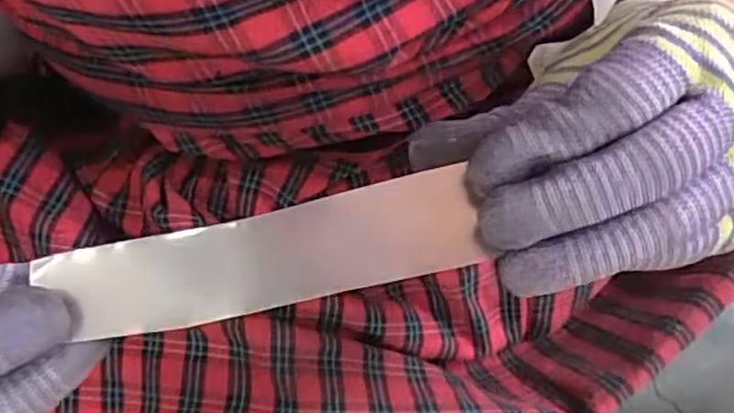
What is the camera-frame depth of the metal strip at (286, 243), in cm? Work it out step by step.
Opposite edges: (32, 284), (464, 185)
Physical span parallel to the image plane ≈ 13.4 cm
Apparent span = √((464 - 32)² + (284 - 185)²) = 443 px
Focal length ≈ 680 px
Depth = focal length × physical span / apparent span = 680 × 13.4 / 443 = 20.6 cm
